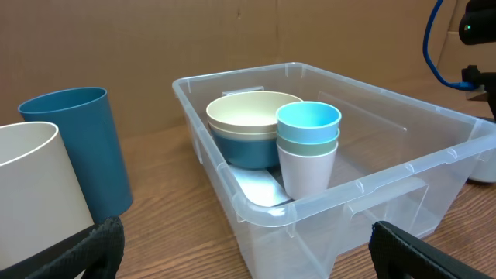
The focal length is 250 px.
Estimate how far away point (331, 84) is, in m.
0.45
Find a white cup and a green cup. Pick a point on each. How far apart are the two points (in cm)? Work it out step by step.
White cup: at (307, 170), depth ≈ 30.6 cm
Green cup: at (304, 149), depth ≈ 29.2 cm
Offset across the image ≈ 2.6 cm
Depth offset = 30.6 - 29.2 = 1.4 cm
Total distance = √(offset across the image² + depth offset²) = √(2.6² + 1.4²) = 3.0 cm
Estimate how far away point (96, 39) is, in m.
0.48
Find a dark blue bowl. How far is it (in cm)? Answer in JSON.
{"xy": [250, 154], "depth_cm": 38.3}
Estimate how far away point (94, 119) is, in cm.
29.4
